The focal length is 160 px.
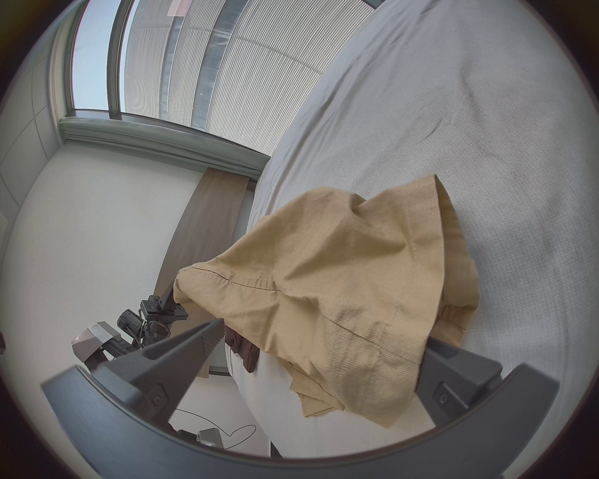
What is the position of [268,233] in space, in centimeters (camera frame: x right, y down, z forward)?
(-3.7, -0.7, 19.4)

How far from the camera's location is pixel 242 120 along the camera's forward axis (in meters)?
1.02

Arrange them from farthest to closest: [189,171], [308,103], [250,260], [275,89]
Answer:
[189,171] > [275,89] > [308,103] > [250,260]

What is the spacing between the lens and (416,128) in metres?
0.13

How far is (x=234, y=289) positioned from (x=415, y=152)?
26.9cm

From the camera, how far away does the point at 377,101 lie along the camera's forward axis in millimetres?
199

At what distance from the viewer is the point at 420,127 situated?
127 mm

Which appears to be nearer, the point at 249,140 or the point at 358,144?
the point at 358,144

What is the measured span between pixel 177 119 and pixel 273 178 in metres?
1.13

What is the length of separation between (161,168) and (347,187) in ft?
5.48

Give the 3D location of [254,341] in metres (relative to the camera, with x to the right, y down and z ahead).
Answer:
(-0.053, 0.121, 0.169)

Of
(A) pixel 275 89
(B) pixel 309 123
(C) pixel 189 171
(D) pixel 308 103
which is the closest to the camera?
(B) pixel 309 123

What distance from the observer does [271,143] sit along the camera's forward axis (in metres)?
1.20

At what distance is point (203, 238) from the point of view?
997 millimetres

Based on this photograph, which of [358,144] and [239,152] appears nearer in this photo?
[358,144]

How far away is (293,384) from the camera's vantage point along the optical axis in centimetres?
19.4

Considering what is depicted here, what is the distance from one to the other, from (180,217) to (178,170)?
522 millimetres

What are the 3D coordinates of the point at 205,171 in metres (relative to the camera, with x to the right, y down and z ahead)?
(-0.804, -0.582, 1.219)

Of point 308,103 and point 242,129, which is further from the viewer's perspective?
point 242,129

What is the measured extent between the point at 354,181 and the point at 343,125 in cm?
16.6

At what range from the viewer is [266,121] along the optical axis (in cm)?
103.5

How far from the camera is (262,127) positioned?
107.7cm

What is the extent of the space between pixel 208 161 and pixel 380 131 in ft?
4.57
